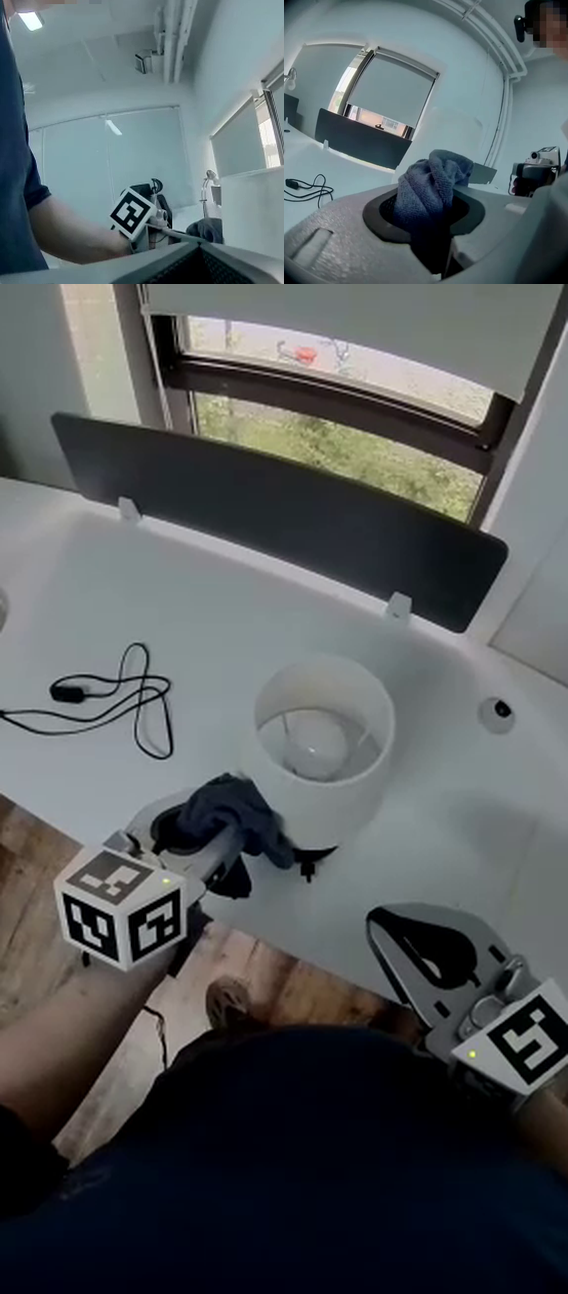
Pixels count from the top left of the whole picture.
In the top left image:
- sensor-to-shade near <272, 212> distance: 0.12 metres.
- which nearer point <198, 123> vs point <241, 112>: Point <241, 112>.
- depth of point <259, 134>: 0.97 metres.
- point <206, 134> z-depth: 2.35 metres.
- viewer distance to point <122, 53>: 2.88 metres.
